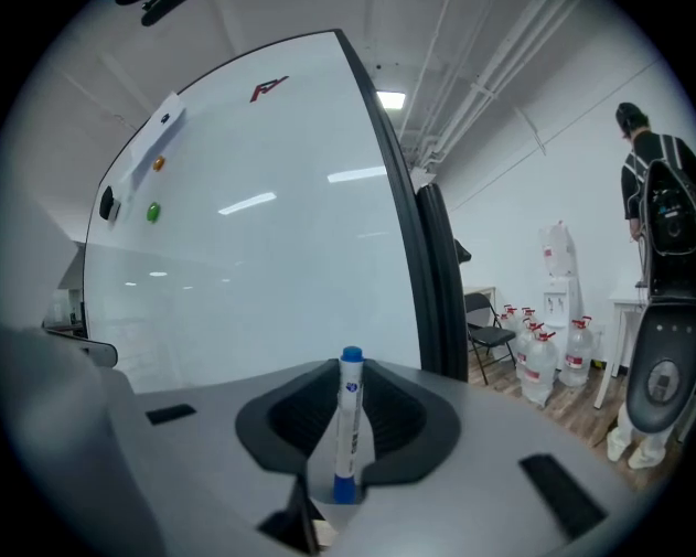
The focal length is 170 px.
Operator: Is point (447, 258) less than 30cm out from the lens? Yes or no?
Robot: yes
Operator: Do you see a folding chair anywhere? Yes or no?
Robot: yes
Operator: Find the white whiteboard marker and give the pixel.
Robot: (349, 420)
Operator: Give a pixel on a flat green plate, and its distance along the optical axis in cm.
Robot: This image doesn't seem to have a flat green plate in it.
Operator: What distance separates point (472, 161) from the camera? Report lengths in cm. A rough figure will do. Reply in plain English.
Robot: About 191cm.
